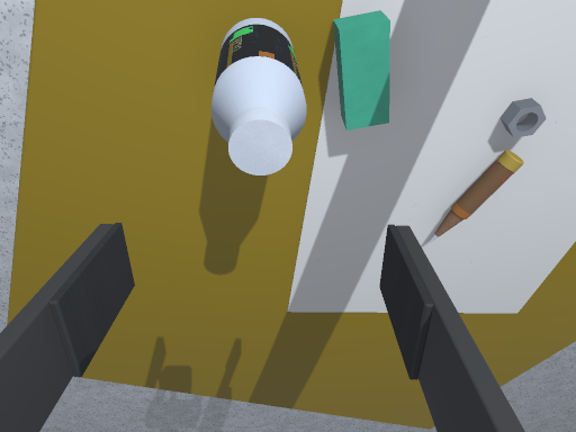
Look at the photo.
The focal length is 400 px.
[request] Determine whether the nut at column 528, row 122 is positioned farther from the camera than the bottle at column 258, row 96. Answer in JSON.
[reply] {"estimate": true}
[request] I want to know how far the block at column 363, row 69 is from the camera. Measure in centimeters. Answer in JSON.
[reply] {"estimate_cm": 26.2}
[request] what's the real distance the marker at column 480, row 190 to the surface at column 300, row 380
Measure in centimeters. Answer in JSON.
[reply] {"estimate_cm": 39.1}
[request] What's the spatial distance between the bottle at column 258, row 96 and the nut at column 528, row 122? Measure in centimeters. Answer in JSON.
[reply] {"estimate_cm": 24.5}
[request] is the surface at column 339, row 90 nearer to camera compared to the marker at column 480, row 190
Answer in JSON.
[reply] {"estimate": true}
